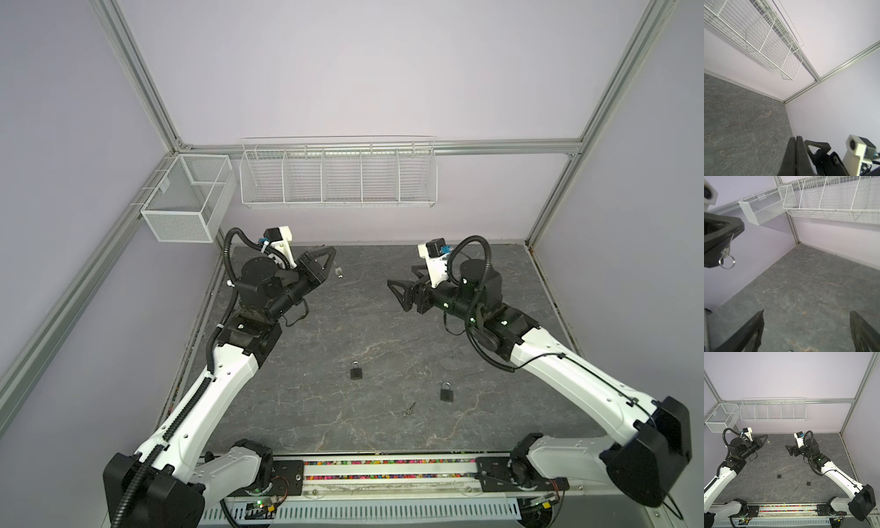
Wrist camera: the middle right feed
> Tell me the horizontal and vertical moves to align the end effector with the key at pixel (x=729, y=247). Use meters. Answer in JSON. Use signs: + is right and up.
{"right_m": -0.123, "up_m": 0.034}
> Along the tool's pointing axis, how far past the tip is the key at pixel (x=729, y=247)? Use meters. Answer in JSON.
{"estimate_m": 0.091}
